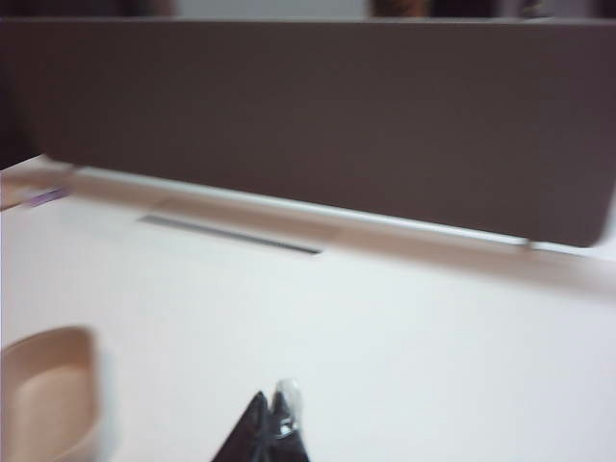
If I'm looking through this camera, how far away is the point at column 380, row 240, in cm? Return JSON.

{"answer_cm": 76.8}

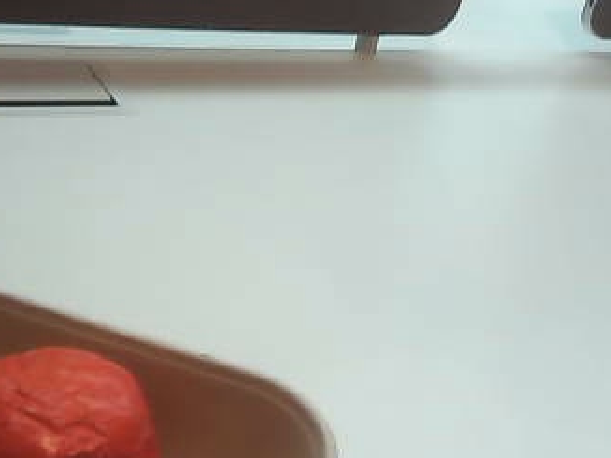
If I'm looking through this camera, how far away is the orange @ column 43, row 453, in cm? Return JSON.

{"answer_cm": 24.4}

